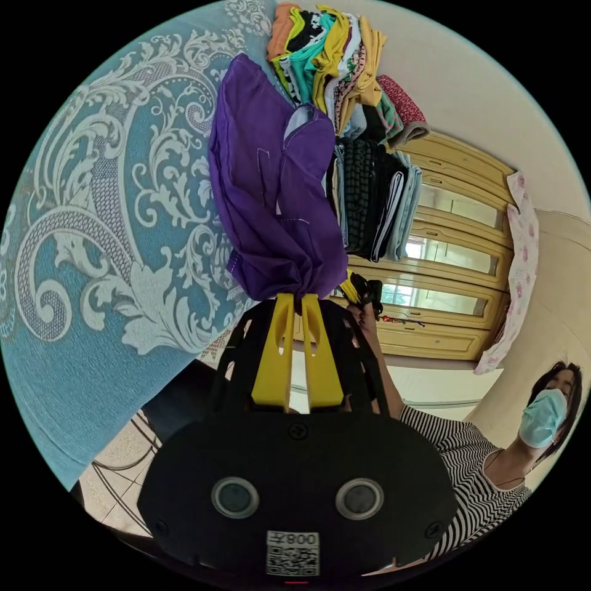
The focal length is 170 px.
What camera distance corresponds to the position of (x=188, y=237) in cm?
11.9

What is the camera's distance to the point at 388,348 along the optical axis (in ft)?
4.05

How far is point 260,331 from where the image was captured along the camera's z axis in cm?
9.1

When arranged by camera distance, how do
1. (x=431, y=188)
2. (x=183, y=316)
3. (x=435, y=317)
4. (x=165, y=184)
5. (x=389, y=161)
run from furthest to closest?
1. (x=435, y=317)
2. (x=431, y=188)
3. (x=389, y=161)
4. (x=183, y=316)
5. (x=165, y=184)

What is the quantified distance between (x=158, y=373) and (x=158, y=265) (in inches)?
3.14

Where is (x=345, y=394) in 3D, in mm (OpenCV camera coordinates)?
(19, 38, 64)

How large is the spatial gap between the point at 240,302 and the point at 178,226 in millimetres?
113

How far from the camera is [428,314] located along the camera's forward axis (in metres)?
1.04

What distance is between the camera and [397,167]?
385mm

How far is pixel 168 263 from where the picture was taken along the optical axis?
10.5cm

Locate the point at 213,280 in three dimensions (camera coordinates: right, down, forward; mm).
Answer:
(-82, -20, 155)

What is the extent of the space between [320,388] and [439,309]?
138.1 centimetres

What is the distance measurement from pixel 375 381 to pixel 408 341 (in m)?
1.38

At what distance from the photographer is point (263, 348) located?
0.08 meters

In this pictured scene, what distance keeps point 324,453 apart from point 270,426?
0.76 inches

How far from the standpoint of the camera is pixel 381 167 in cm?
40.0

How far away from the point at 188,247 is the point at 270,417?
0.442 ft

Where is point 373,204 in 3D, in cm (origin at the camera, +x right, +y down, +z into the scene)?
(21.9, -28.2, 43.3)

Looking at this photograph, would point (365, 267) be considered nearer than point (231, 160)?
No

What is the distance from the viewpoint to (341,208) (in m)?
0.45

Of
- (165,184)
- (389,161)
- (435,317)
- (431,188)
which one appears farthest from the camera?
(435,317)

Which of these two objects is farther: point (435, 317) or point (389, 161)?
point (435, 317)

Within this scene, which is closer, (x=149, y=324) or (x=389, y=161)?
(x=149, y=324)
